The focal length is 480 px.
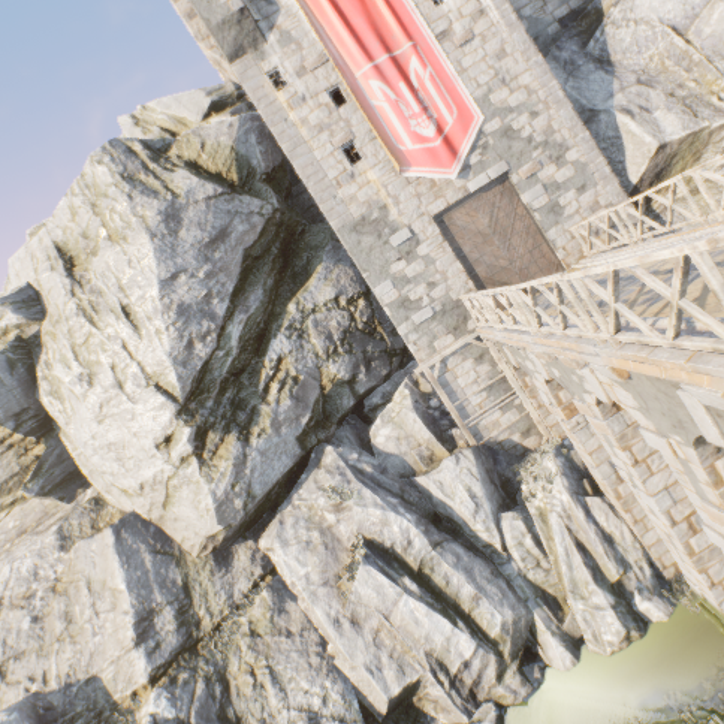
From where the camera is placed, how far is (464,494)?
15068mm

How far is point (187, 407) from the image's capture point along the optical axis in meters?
15.9

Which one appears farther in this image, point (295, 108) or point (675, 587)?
point (295, 108)

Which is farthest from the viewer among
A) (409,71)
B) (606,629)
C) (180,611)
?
(180,611)

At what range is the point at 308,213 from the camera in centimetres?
1872

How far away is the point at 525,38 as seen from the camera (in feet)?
48.5

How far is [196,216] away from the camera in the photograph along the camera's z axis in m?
16.6

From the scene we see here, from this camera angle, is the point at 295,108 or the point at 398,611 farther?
the point at 295,108

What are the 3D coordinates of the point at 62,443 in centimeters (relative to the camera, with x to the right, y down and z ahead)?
(-1203, 316, 2073)

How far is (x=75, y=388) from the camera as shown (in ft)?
58.8

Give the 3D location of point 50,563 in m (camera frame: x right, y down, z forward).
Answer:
(-11.14, 7.12, 18.89)

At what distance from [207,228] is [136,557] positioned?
11304 millimetres

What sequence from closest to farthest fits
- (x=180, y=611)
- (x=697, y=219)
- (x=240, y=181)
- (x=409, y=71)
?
(x=697, y=219) → (x=409, y=71) → (x=180, y=611) → (x=240, y=181)

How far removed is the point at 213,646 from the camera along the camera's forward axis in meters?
15.7

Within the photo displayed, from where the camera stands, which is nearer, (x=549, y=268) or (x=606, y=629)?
(x=606, y=629)

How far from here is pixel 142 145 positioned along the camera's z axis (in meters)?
18.1

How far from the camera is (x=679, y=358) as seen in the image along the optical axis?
4.76m

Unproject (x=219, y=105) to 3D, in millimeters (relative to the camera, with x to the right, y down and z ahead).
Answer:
(-5753, -10469, 19080)

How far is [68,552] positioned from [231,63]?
18.2 meters

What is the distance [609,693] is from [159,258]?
686 inches

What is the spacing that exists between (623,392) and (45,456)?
21397 mm

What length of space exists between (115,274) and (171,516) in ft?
28.0

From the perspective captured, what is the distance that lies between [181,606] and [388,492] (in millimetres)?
7434
